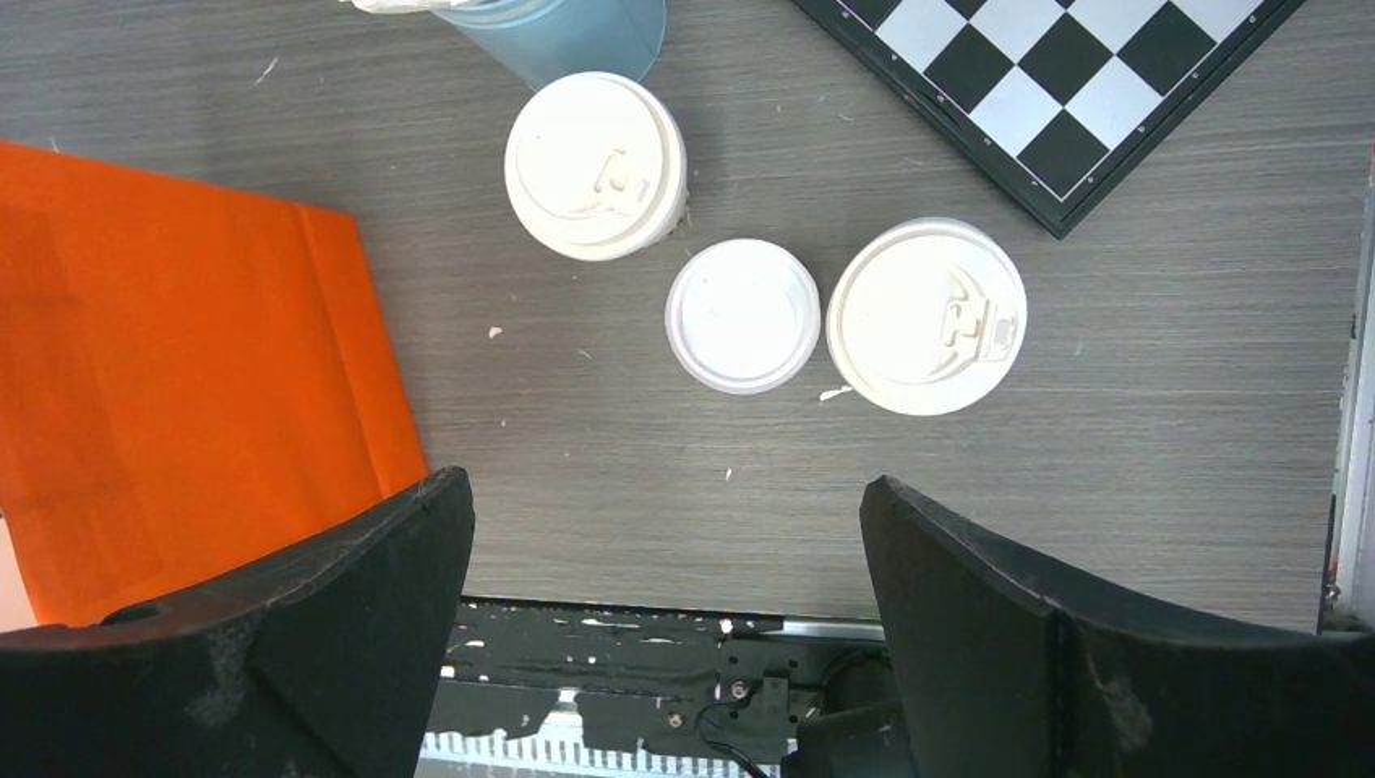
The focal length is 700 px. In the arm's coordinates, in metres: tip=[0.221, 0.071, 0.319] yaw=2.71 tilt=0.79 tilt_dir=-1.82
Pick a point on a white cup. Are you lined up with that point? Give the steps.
White cup: pixel (594, 145)
Where the gripper would land if lowered vertically: (754, 380)
Gap right in the picture: about -0.071 m
Gap up in the picture: about 0.118 m
Picture right, in the arm's axes = (cos(yaw), sin(yaw)) = (cos(2.71), sin(2.71)) = (-0.908, 0.418)
Picture up, in the arm's axes = (-sin(yaw), cos(yaw)) = (-0.418, -0.908)
Move = gap right * picture right + gap up * picture up = -0.071 * (-0.908, 0.418) + 0.118 * (-0.418, -0.908) = (0.015, -0.137) m
Target = tip + move = (0.221, 0.071) + (0.015, -0.137) = (0.236, -0.066) m
Distance to move = sqrt(0.015^2 + (-0.137)^2) = 0.138 m
Lined up (within 0.02 m)? 0.138 >= 0.02, so no
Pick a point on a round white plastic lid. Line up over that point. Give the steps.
Round white plastic lid: pixel (928, 303)
Where the gripper would land if lowered vertically: (754, 380)
Gap right in the picture: about 0.084 m
Gap up in the picture: about 0.043 m
Picture right, in the arm's axes = (cos(yaw), sin(yaw)) = (cos(2.71), sin(2.71)) = (-0.908, 0.418)
Picture up, in the arm's axes = (-sin(yaw), cos(yaw)) = (-0.418, -0.908)
Move = gap right * picture right + gap up * picture up = 0.084 * (-0.908, 0.418) + 0.043 * (-0.418, -0.908) = (-0.094, -0.004) m
Target = tip + move = (0.221, 0.071) + (-0.094, -0.004) = (0.127, 0.067) m
Distance to move = sqrt((-0.094)^2 + (-0.004)^2) = 0.094 m
Lined up to begin with (within 0.02 m)? 0.094 >= 0.02, so no
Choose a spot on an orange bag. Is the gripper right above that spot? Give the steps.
Orange bag: pixel (208, 428)
Where the gripper would land if lowered vertically: (754, 380)
Gap right in the picture: about -0.248 m
Gap up in the picture: about -0.016 m
Picture right, in the arm's axes = (cos(yaw), sin(yaw)) = (cos(2.71), sin(2.71)) = (-0.908, 0.418)
Picture up, in the arm's axes = (-sin(yaw), cos(yaw)) = (-0.418, -0.908)
Move = gap right * picture right + gap up * picture up = -0.248 * (-0.908, 0.418) + (-0.016) * (-0.418, -0.908) = (0.232, -0.089) m
Target = tip + move = (0.221, 0.071) + (0.232, -0.089) = (0.453, -0.018) m
Distance to move = sqrt(0.232^2 + (-0.089)^2) = 0.248 m
Lined up (within 0.02 m)? 0.248 >= 0.02, so no
